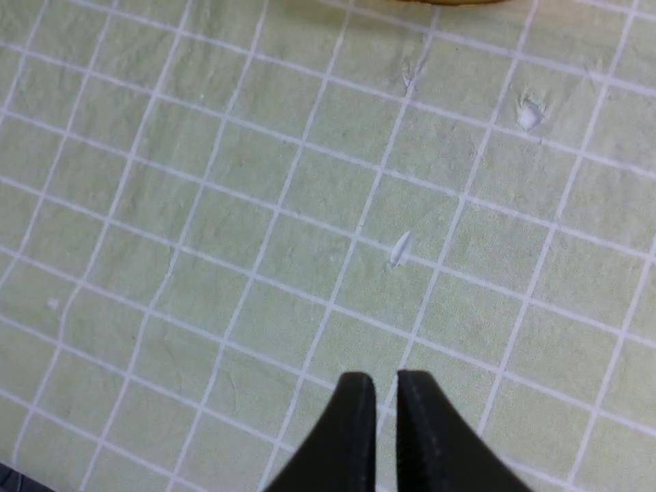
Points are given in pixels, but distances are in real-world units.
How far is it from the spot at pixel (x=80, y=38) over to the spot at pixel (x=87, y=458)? approx. 252 millimetres
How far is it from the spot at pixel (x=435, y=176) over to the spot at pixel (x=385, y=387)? approx. 117 millimetres
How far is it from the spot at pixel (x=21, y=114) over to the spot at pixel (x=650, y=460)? approx. 409 millimetres
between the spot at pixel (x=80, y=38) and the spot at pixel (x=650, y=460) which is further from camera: the spot at pixel (x=80, y=38)
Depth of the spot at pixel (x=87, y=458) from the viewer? approx. 359 millimetres
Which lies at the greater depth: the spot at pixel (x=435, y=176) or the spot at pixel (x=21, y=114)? the spot at pixel (x=21, y=114)
